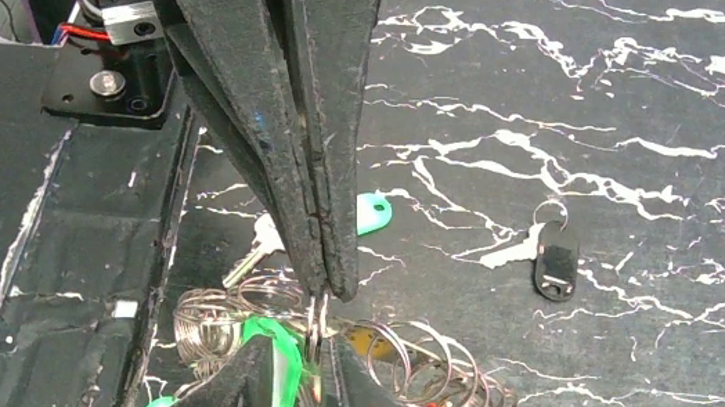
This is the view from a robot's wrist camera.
Operator: If the image were mirrored left-to-right, which side would the small silver key at (264,245) be on relative to the green tag at (374,211), right or left?
Robot: right
Operator: If this photo were rotated 90 degrees clockwise, would the small silver key at (264,245) end up above or below the green tag at (374,211)?
Robot: above
